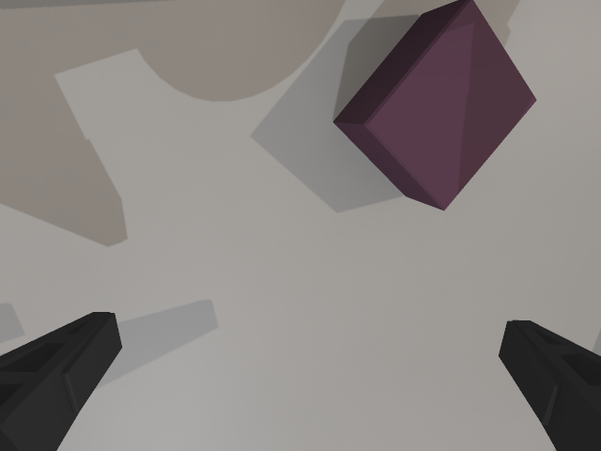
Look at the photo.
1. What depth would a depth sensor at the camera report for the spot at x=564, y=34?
Roughly 15.2 cm.
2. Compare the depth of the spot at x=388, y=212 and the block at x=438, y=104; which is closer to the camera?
The block at x=438, y=104, by the look of it.
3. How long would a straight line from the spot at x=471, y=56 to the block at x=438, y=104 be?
Best guess: 1.7 cm.
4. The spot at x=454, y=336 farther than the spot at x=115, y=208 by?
It's 6.1 cm deeper.
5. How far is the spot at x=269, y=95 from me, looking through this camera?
12.3 cm or so.
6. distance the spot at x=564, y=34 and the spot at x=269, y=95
About 12.2 cm apart.
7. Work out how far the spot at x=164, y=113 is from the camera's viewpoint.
11.5 cm, roughly.
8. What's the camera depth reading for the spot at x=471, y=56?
Estimated at 11.4 cm.
